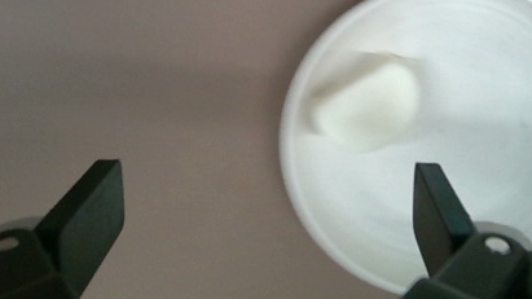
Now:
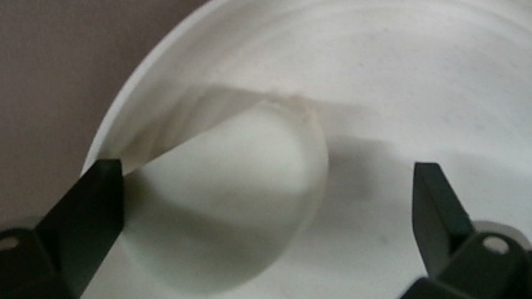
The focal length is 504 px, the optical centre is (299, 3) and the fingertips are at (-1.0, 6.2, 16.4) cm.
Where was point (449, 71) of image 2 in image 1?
[475, 41]
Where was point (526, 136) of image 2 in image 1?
[516, 74]
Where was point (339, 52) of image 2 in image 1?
[416, 32]
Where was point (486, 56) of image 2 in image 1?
[495, 33]
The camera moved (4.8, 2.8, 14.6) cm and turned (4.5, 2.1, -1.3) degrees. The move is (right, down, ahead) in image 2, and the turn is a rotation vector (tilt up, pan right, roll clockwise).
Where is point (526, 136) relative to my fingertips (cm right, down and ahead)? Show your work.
Same point in image 1: (516, 74)
Lens distortion: small, but the point shifts too little to triangulate reliably
Depth ≈ 16.7 cm
Right of the camera = (x - centre x) · depth / focal length = (526 - 299) · 16.7 / 504 = 7.5 cm
Down from the camera = (y - centre y) · depth / focal length = (136 - 3) · 16.7 / 504 = 4.4 cm
From the fingertips = (right, down, depth) - fingertips = (7.5, 4.4, 16.7) - (-1.0, 6.2, 16.4) = (8.5, -1.8, 0.3) cm
Between the fingers? no
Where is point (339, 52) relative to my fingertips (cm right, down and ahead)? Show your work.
Same point in image 1: (416, 32)
Lens distortion: small
Corrected for the turn = (416, 32) rotated by (-4.5, -2.1, 1.3) degrees = (396, 74)
Parallax in x = 396 - 339 = 57 px
Pixels from centre = 396 - 299 = 97 px
Depth = (focal length · move right - pixels from centre · move ahead) / parallax = (504 · 4.8 - 97 · 14.6) / 57 = (2419.2 - 1416.2) / 57 = 1003 / 57 = 17.6 cm
Right of the camera = (x - centre x) · depth / focal length = (339 - 299) · 17.6 / 504 = 1.4 cm
Down from the camera = (y - centre y) · depth / focal length = (52 - 3) · 17.6 / 504 = 1.7 cm
From the fingertips = (right, down, depth) - fingertips = (1.4, 1.7, 17.6) - (-1.0, 6.2, 16.4) = (2.4, -4.5, 1.2) cm
Between the fingers? no
